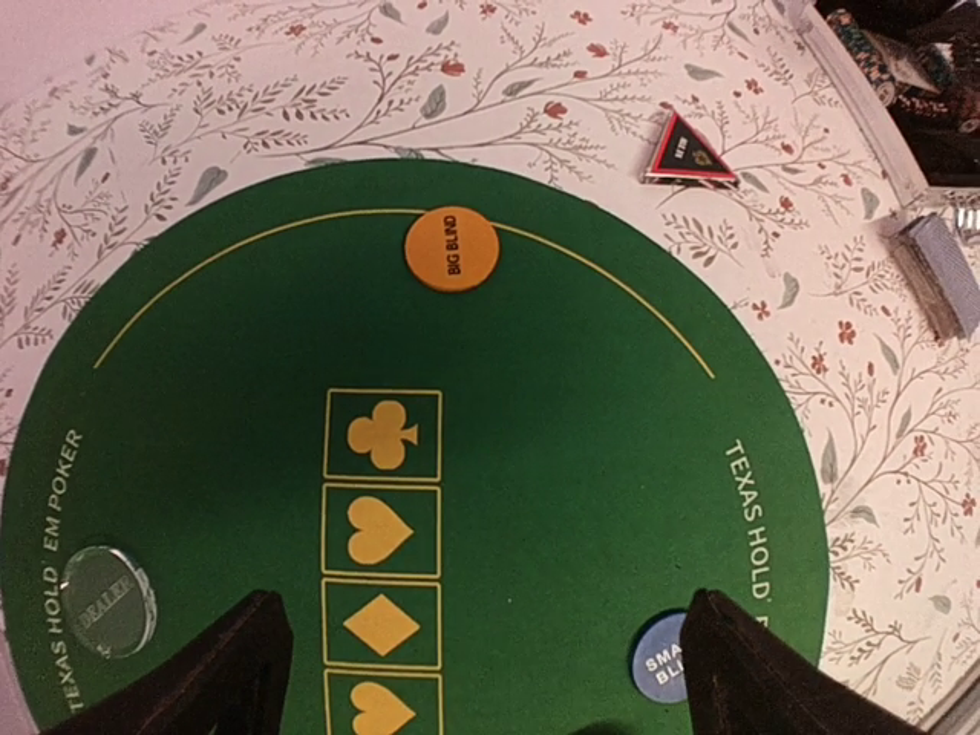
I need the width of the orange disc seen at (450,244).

0.049 metres

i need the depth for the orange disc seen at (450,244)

0.265 metres

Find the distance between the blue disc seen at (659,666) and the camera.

0.214 metres

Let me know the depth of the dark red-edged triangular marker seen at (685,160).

0.287 metres

